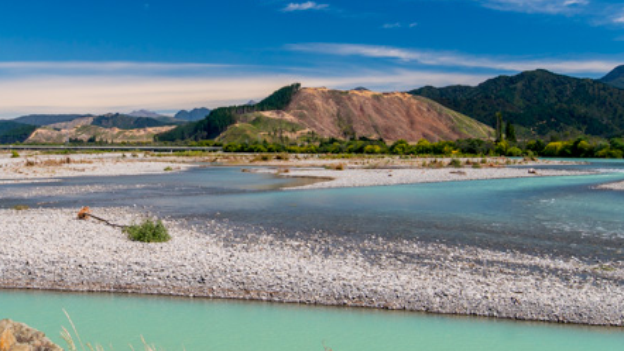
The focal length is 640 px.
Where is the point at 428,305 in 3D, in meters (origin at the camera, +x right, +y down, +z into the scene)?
(2.30, 2.72, 13.87)

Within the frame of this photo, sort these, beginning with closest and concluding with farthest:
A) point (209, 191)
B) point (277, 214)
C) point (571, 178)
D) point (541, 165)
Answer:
point (277, 214), point (209, 191), point (571, 178), point (541, 165)

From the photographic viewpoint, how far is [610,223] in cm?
2770

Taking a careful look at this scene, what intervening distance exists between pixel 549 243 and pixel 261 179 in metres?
34.4

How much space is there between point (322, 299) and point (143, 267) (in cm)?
489

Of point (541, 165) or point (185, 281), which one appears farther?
point (541, 165)

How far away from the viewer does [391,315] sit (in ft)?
43.9

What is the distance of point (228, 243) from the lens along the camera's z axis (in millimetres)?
20292

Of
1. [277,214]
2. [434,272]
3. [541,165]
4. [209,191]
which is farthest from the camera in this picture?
[541,165]

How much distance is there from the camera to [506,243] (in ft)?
71.5

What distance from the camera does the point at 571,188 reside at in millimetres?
46939

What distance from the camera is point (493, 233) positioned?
24.0 m

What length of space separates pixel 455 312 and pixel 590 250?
29.8 feet

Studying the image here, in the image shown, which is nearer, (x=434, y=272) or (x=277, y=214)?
(x=434, y=272)

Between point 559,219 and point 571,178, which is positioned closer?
point 559,219

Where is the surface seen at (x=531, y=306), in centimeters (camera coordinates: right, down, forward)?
(429, 270, 1394)

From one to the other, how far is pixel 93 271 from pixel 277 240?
23.3 feet

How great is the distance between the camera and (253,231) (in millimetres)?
23009

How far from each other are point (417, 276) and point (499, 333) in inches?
147

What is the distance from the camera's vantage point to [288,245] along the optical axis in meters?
20.0

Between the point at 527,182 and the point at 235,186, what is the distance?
73.1 ft

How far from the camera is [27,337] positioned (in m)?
5.13

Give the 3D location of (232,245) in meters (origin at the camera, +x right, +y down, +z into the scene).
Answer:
(-2.53, 2.21, 19.74)
